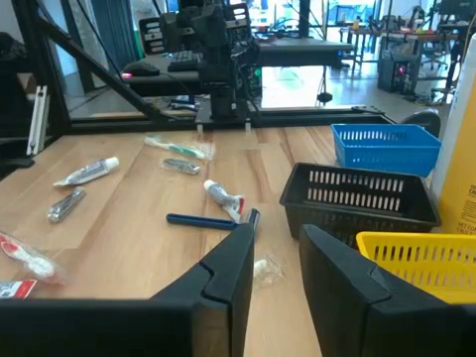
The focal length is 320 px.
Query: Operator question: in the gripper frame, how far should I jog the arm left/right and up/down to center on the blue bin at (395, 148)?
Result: Right: 8.0 inches / down: 2.7 inches.
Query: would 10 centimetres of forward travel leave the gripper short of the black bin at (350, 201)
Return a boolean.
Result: True
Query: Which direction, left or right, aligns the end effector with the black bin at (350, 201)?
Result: Right.
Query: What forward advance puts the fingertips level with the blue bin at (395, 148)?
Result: 14.9 inches.
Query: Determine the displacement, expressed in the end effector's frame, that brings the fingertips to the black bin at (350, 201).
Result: Right: 4.6 inches / down: 4.7 inches / forward: 11.5 inches.
